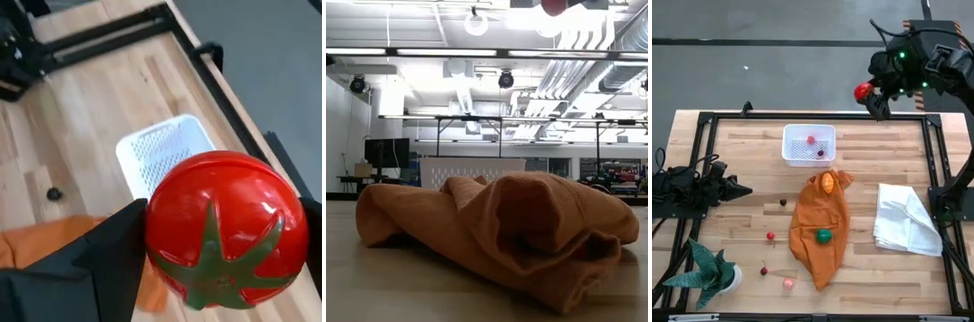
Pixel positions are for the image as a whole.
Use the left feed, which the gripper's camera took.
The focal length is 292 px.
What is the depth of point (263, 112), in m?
1.63
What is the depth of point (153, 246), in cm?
9.0
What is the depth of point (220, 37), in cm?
185.5
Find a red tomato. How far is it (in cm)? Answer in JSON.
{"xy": [225, 227], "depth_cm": 8.2}
